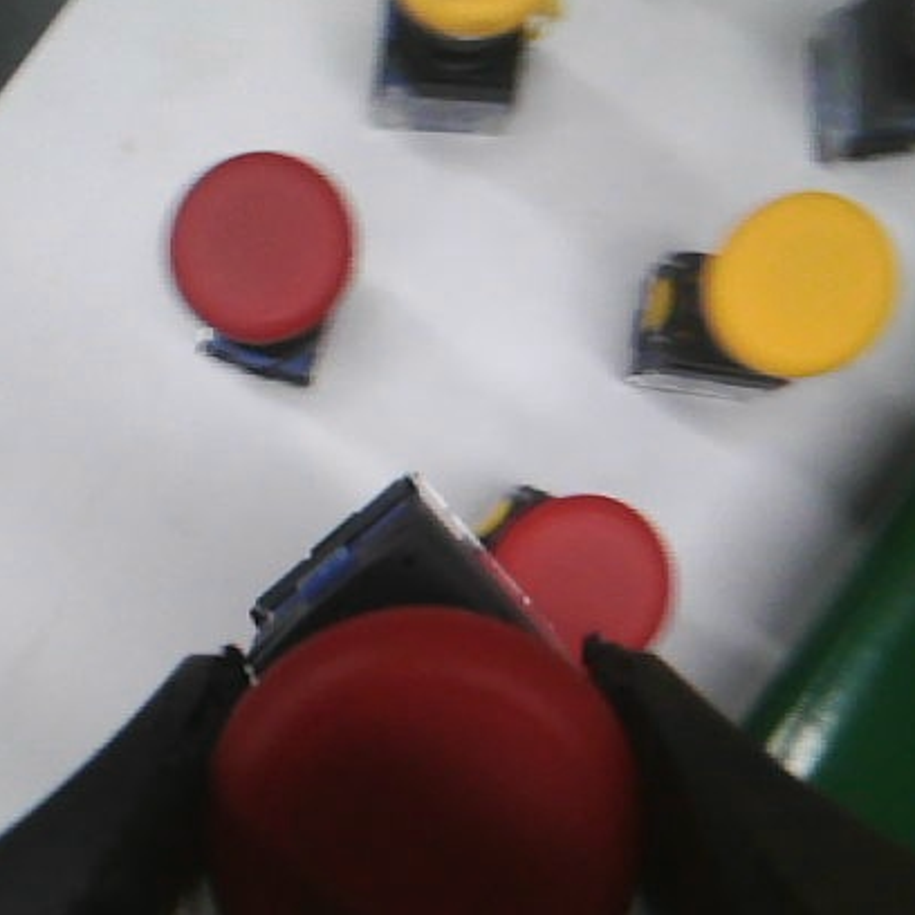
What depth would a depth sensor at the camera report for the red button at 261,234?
Roughly 21.8cm
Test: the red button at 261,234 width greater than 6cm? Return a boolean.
False
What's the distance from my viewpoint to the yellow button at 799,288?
Roughly 22.2cm
